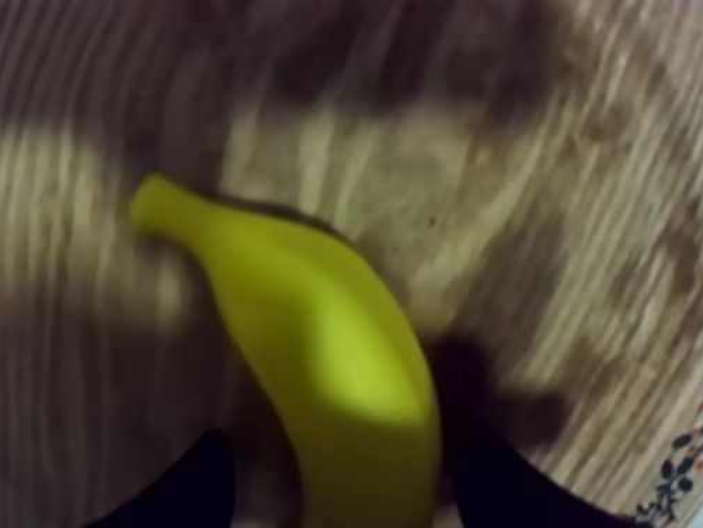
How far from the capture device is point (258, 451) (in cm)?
14.3

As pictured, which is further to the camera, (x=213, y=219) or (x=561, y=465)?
(x=561, y=465)

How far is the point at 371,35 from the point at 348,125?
0.022 metres

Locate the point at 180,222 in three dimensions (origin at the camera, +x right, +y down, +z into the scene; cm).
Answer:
(-3.8, -0.9, 11.7)

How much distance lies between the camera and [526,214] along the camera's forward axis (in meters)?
0.131

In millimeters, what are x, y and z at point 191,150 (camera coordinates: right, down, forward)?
(-37, -27, 122)

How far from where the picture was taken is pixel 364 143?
0.125 metres

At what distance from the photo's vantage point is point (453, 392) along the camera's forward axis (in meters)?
0.142

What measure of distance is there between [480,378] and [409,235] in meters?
0.044

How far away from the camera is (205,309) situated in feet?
0.433

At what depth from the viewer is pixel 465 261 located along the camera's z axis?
13.3 centimetres

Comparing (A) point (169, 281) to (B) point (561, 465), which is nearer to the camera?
(A) point (169, 281)

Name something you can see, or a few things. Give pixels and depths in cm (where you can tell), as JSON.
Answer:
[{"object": "board", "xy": [30, 281], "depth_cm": 12.6}, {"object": "banana", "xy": [312, 337]}]

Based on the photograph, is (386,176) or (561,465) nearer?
(386,176)

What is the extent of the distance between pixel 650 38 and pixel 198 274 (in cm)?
13.3

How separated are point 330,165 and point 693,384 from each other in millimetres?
127

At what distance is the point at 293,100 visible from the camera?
0.399ft

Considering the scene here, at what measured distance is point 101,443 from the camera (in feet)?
0.459
